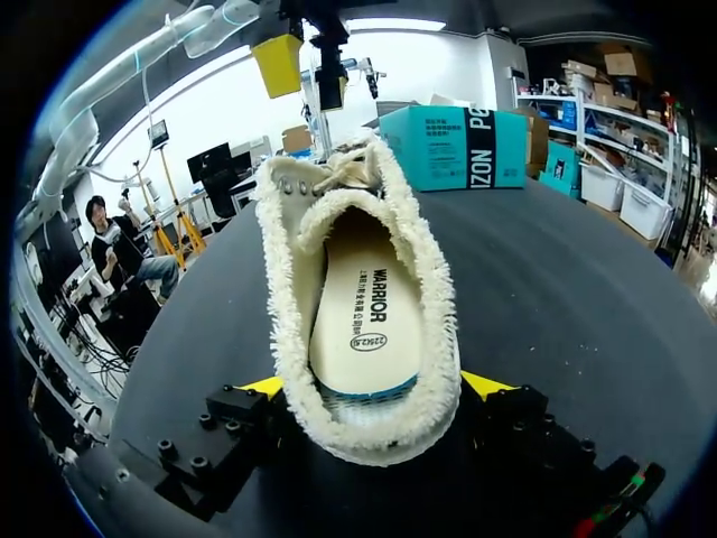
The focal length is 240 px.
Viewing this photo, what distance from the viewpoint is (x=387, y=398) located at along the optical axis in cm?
7.9

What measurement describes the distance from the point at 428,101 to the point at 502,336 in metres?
3.471

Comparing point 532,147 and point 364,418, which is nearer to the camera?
point 364,418

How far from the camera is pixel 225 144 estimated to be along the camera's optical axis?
5.816ft

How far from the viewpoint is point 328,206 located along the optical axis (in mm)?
106

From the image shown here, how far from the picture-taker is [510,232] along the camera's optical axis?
0.739ft

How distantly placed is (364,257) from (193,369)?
152 millimetres

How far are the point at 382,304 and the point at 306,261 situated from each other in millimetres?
46

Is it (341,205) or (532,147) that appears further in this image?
(532,147)

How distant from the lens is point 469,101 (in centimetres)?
238.4

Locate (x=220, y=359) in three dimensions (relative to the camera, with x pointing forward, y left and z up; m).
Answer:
(0.135, 0.109, -0.052)

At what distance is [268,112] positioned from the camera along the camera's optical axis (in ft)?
7.119

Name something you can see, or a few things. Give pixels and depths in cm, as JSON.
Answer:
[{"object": "pale foam insole", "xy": [361, 325], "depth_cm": 11.3}]

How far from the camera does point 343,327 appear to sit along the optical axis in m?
0.114

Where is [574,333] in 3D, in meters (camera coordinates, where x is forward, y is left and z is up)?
(0.112, -0.133, -0.032)

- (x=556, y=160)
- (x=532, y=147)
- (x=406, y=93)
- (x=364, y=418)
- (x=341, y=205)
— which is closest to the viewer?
(x=364, y=418)

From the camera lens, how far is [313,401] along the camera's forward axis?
0.063 metres

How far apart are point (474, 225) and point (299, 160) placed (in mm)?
199
